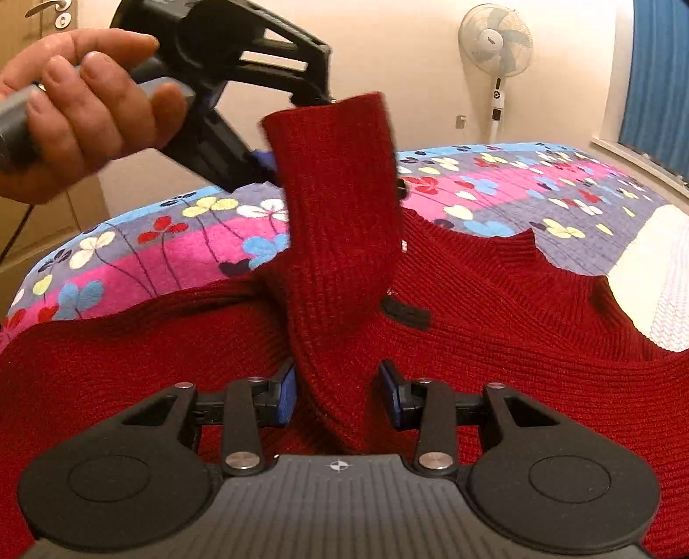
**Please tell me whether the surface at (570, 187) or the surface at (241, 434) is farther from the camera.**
My answer is the surface at (570, 187).

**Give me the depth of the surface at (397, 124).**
About 151.6 centimeters.

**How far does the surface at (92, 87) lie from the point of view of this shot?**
Roughly 9.7 centimeters from the viewpoint.

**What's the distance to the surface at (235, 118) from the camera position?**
Estimated at 109.1 centimeters.

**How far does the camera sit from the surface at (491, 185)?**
Around 51.0 centimeters.

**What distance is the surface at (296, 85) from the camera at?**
15.6 centimeters from the camera.

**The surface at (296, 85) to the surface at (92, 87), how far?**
Around 10.8 centimeters.

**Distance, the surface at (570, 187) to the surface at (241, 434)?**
Around 77.7 centimeters, point to point.

